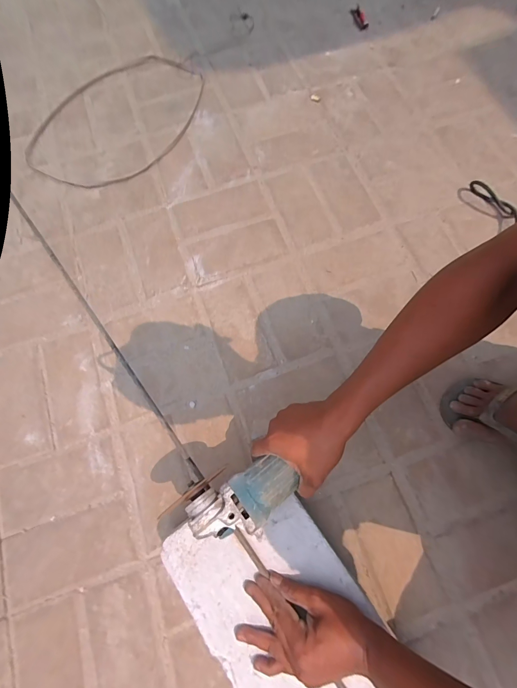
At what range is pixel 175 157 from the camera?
0.699 m

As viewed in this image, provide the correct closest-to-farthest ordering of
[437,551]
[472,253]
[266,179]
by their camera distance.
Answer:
[472,253]
[437,551]
[266,179]

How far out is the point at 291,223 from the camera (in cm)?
62.5

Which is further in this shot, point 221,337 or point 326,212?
point 326,212

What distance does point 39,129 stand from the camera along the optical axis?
2.501ft

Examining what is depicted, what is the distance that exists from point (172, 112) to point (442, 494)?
3.296 ft

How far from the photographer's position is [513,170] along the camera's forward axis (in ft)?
2.165

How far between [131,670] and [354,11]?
153.4 cm

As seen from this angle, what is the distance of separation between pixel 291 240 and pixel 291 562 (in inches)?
21.64

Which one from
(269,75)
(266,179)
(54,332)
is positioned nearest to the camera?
(54,332)

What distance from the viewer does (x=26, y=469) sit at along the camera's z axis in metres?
0.512

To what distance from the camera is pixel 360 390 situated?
339 millimetres

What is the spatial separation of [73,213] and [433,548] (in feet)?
3.053

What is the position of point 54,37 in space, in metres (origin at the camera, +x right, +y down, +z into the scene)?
(-0.562, -0.846, 0.828)

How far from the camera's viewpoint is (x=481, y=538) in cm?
47.7

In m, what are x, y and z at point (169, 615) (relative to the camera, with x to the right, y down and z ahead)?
(-0.135, 0.413, 0.456)

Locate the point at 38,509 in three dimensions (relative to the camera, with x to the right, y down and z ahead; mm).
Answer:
(-362, 273, 494)

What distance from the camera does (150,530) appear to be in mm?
488

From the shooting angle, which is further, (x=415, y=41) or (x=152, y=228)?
(x=415, y=41)

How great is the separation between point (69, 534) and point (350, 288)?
649mm

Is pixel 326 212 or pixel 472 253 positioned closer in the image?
pixel 472 253

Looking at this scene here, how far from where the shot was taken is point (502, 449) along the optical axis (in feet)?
1.662

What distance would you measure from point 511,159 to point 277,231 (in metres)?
0.555
